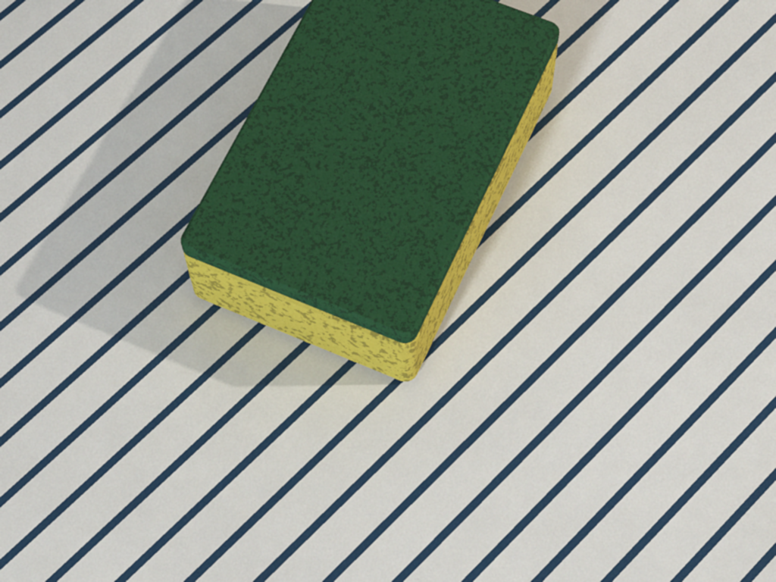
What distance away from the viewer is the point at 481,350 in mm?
508

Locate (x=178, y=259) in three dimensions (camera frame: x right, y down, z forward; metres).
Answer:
(-0.061, -0.009, 0.521)

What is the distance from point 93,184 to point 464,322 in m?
0.119

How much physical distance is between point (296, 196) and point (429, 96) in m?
0.049

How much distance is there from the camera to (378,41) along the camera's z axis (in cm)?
51.1

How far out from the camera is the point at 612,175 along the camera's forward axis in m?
0.531

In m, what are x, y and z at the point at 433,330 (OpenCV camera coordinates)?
(0.013, 0.011, 0.501)

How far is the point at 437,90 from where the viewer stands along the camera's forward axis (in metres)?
0.504

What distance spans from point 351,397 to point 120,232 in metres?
0.086

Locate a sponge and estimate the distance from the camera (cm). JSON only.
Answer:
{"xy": [371, 172], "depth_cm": 49.3}

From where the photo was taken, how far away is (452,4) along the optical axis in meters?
0.516

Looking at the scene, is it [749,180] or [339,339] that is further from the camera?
[749,180]

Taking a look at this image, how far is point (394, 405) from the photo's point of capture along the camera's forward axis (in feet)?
1.645

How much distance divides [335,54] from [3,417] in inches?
5.48

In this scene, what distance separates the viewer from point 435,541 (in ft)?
1.590

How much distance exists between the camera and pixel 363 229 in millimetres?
486
